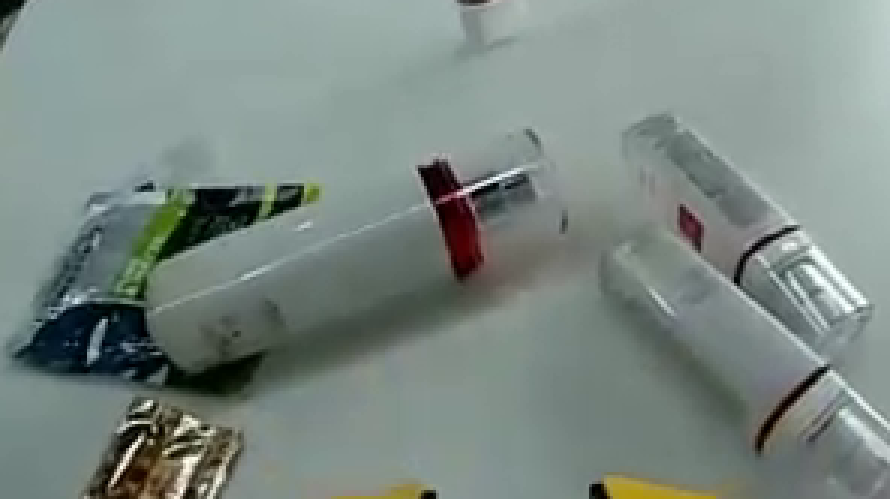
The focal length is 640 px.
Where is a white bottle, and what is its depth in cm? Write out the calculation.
Location: (371, 247)
Opposite edges: (329, 186), (371, 308)
Size in pixels = √((371 - 329)² + (308 - 186)²) = 129 px
Actual size ≈ 5.0 cm
Depth = focal length · actual size / size in pixels = 640 · 5.0 / 129 = 24.8 cm
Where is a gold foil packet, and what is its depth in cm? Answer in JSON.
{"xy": [157, 482], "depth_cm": 19.2}
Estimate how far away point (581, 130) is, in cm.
30.6
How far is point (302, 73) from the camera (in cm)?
39.3
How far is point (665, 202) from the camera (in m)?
0.242
